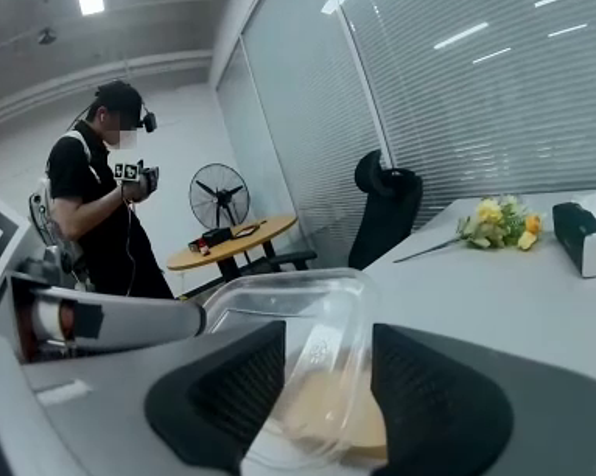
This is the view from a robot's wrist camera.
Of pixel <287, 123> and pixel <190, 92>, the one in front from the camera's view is pixel <287, 123>.
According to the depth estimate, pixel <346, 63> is 0.921 m from the camera.
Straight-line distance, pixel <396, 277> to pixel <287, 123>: 1.429 m.
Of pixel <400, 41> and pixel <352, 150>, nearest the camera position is pixel <400, 41>.
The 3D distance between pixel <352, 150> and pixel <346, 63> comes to 0.438 m.
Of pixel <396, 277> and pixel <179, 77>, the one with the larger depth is pixel <179, 77>.
